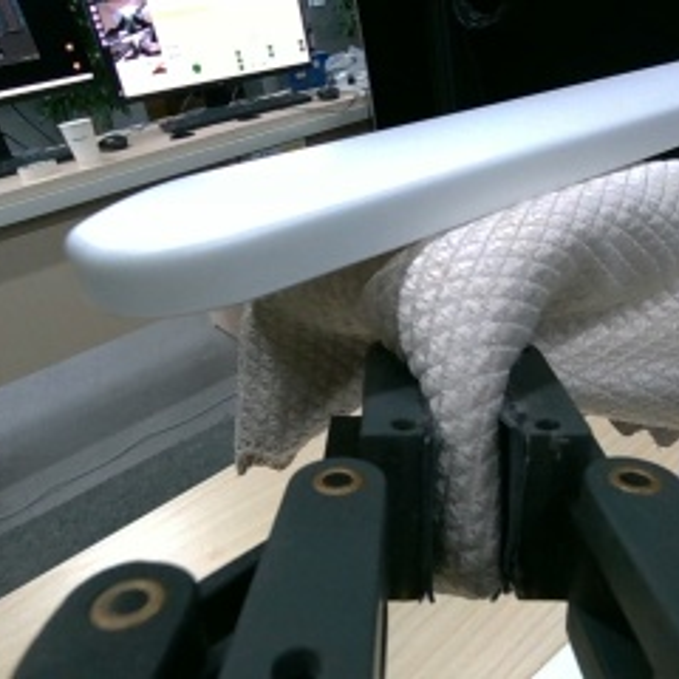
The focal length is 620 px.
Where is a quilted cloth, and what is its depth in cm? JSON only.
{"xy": [626, 273], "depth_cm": 10.2}
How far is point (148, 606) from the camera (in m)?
0.055
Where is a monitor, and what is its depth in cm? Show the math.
Location: (185, 46)
Edge pixels: (106, 50), (306, 50)
Span in pixels = 306 - 106 = 200 px
Physical span ≈ 60.0 cm
Distance = focal length * physical span / span in pixels = 620 * 60.0 / 200 = 186.0 cm
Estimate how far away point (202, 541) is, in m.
0.469
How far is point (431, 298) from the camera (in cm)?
8.5
